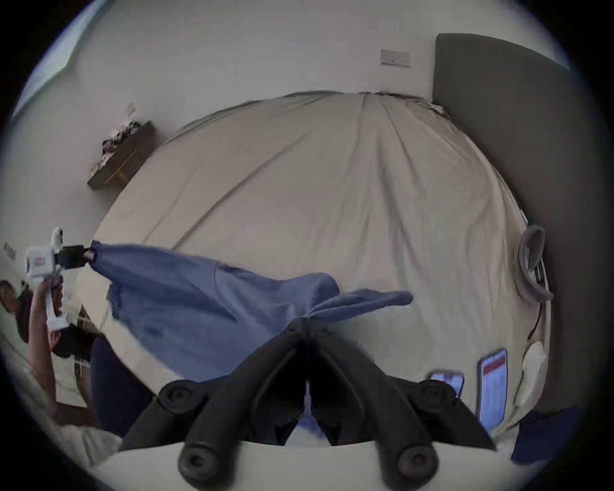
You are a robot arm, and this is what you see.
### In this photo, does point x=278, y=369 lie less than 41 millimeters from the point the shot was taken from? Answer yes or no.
no

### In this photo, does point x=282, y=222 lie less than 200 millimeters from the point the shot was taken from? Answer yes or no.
no

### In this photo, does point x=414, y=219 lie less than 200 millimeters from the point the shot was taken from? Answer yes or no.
no

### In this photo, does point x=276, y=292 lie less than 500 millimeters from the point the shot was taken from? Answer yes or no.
yes

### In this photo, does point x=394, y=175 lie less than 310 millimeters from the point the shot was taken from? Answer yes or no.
no

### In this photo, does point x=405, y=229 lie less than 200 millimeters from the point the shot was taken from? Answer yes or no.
no

